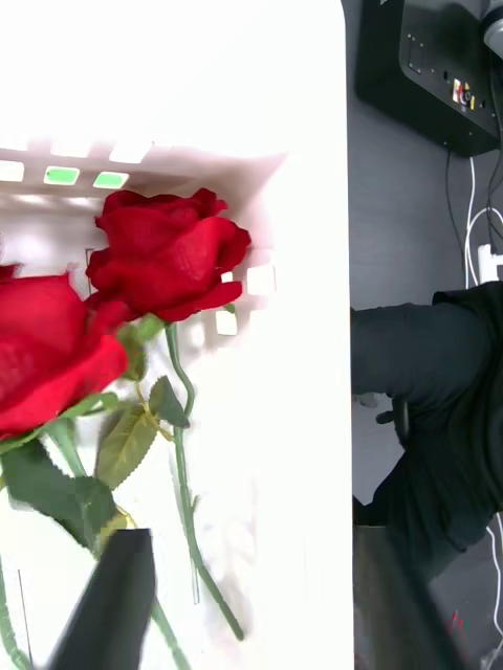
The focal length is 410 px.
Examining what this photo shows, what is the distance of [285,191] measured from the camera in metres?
0.200

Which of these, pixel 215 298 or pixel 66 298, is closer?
pixel 66 298

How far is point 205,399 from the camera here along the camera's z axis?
28.4cm

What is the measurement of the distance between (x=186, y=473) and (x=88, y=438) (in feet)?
0.229

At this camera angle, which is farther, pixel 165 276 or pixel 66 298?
pixel 165 276

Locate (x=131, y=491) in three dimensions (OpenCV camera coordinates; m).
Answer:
(-0.074, 0.100, 0.265)

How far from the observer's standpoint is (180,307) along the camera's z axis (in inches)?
7.92

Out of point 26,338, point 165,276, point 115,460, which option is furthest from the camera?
point 115,460

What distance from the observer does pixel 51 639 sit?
243mm

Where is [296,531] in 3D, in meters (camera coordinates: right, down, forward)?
(0.029, 0.115, 0.242)

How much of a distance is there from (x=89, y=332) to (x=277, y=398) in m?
0.117

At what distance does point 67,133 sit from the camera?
0.557 feet

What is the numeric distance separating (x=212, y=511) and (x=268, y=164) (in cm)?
22.9

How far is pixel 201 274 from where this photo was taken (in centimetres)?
19.6

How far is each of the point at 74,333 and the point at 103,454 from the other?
120 millimetres

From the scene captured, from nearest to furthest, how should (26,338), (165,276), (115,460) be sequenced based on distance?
(26,338) < (165,276) < (115,460)

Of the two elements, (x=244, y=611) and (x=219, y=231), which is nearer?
(x=219, y=231)

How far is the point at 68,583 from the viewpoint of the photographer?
0.807ft

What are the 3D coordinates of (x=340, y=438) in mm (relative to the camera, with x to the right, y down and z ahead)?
(50, 54, 218)

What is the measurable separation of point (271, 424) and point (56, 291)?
0.474 feet

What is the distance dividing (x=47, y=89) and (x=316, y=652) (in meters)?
0.304

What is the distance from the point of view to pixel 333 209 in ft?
0.679

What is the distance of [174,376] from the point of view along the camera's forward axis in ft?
0.913
